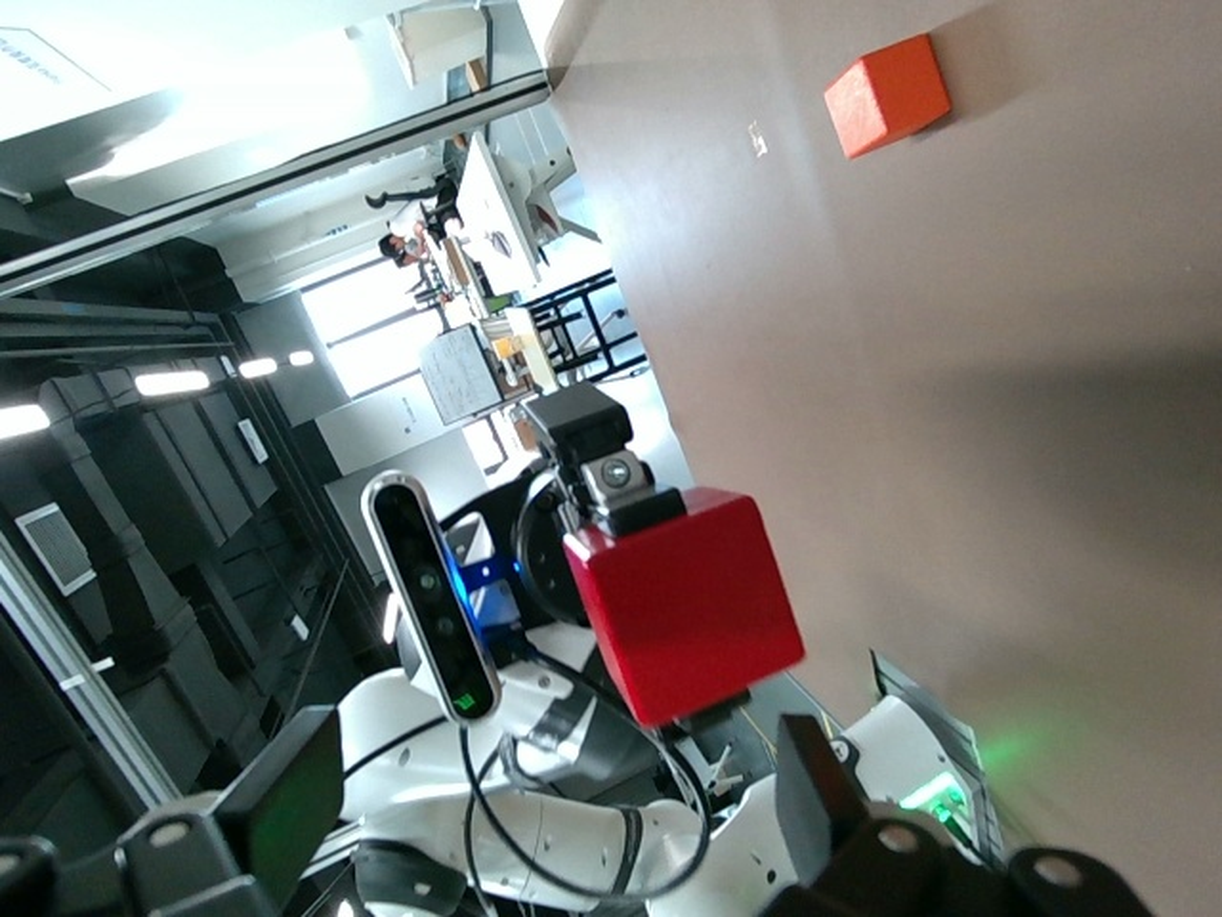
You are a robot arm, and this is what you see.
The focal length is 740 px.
1. To close the gap between the red block seen at (x=684, y=600) and the orange block seen at (x=888, y=96) by moving only the red block seen at (x=684, y=600), which way should the arm slide it in the image, left or right?
right
2. Suppose the orange block seen at (x=888, y=96) moved straight down the image without any sideways drift. Would it end up in the left half of the frame?
no
